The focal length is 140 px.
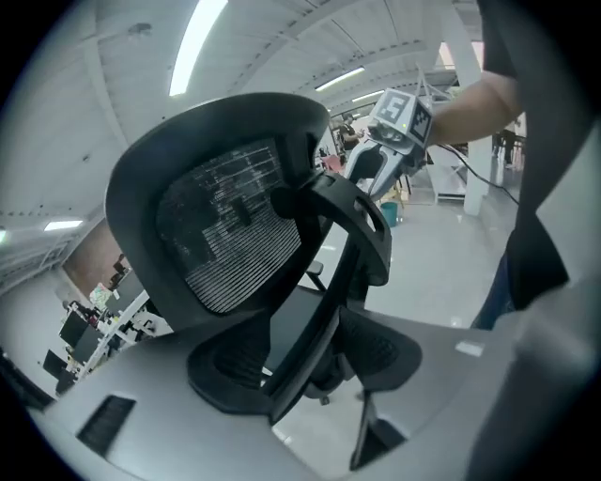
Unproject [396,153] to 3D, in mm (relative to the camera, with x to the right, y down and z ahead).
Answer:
(162, -150, 196)

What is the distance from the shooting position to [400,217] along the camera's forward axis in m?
1.821

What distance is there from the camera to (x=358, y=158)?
25.9cm

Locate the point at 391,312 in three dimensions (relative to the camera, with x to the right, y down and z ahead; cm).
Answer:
(66.3, 53.9, 89.9)

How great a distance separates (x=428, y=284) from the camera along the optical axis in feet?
3.037

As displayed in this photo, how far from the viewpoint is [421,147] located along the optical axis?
0.571 feet

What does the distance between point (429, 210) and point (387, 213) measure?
74.0 centimetres

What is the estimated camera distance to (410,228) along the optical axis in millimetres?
1532

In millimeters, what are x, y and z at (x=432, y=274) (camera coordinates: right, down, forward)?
(1138, 301, 973)

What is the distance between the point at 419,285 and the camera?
960mm

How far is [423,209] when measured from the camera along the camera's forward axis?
1.732 metres

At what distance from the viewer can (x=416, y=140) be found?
6.58 inches

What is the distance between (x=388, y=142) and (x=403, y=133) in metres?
0.034

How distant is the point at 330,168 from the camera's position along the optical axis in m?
4.694
